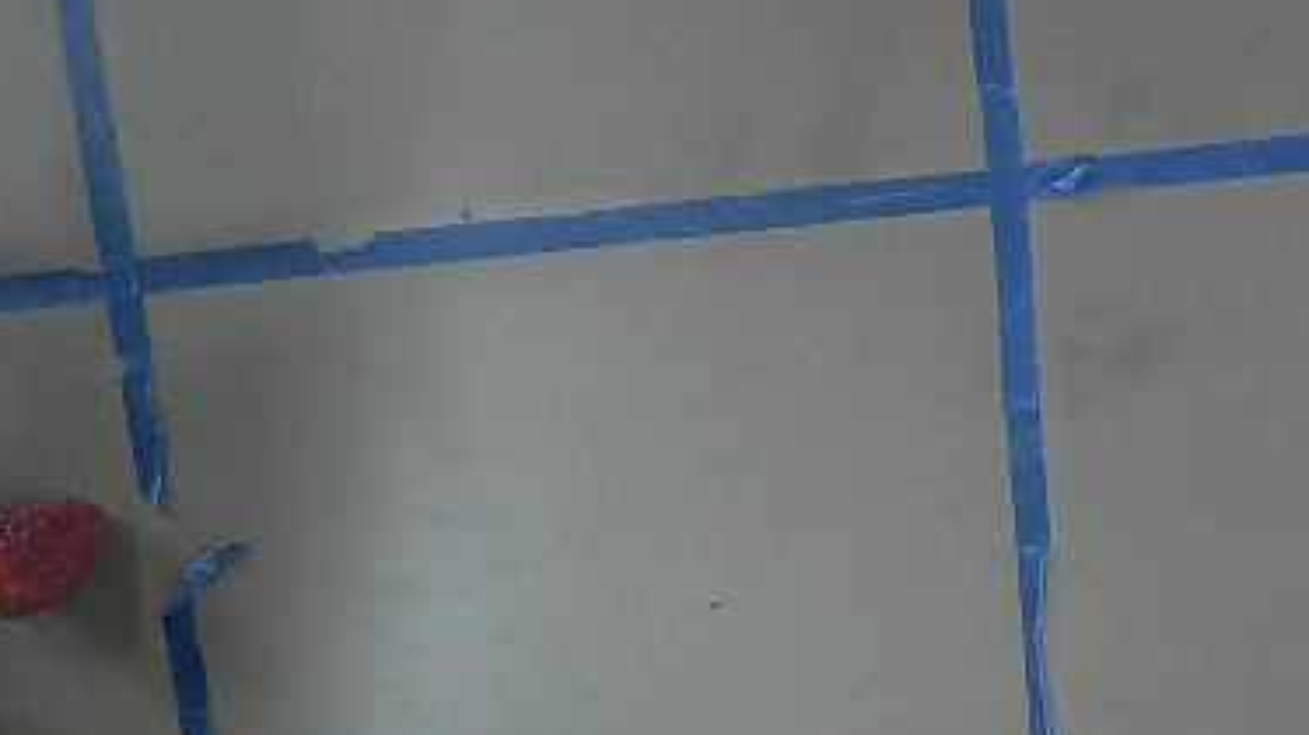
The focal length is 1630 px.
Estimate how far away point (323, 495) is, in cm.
45.6
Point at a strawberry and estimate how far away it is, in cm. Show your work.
Position in the image: (26, 554)
Edge pixels: (28, 498), (28, 614)
Size in pixels = 614 − 498 = 116 px
Actual size ≈ 3.2 cm
Depth = focal length × actual size ÷ size in pixels = 1630 × 3.2 ÷ 116 = 45.0 cm
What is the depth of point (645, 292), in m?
0.448
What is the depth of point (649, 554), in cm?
46.1
